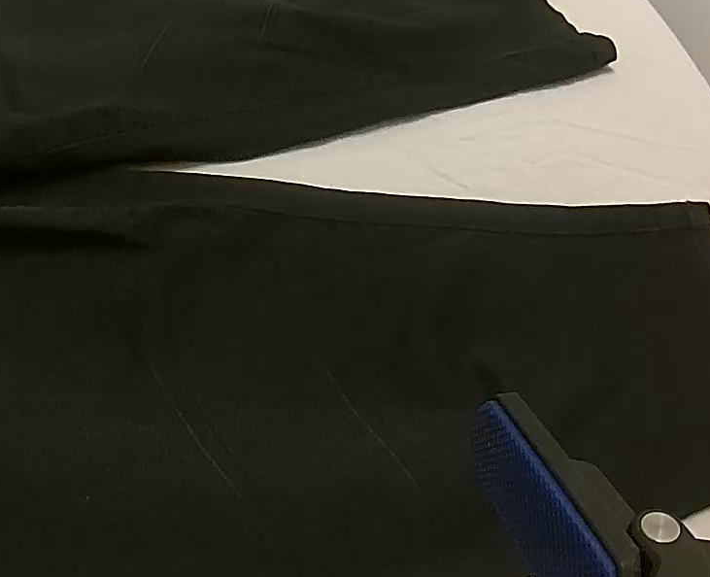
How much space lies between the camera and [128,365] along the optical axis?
261 mm

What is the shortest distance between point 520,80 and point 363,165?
0.537 feet

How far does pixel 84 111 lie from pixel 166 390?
7.01 inches

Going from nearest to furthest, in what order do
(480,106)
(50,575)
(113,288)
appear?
(50,575) < (113,288) < (480,106)

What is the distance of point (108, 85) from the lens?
33.6cm

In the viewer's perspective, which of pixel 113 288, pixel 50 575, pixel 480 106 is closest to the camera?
pixel 50 575

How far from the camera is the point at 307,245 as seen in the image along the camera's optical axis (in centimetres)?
31.4

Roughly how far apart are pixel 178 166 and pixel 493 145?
0.20 meters

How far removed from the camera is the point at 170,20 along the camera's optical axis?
37.8 cm

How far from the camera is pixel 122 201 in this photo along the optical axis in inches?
11.90

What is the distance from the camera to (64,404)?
0.24m

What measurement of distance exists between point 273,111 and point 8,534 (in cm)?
27.7

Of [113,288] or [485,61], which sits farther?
[485,61]

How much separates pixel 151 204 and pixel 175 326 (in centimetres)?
7.3

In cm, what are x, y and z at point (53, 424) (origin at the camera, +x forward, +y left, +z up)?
(23.8, 13.0, -6.3)

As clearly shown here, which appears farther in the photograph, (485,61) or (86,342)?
(485,61)

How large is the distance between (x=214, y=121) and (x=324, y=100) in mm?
73

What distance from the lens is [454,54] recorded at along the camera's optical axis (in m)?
0.42

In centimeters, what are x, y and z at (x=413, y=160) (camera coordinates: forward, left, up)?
(36.2, -3.7, 7.7)

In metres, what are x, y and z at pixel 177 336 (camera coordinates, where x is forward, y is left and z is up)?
(0.274, 0.083, -0.023)

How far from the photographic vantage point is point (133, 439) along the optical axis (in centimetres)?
24.4

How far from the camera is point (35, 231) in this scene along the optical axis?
280 millimetres

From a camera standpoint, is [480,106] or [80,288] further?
[480,106]
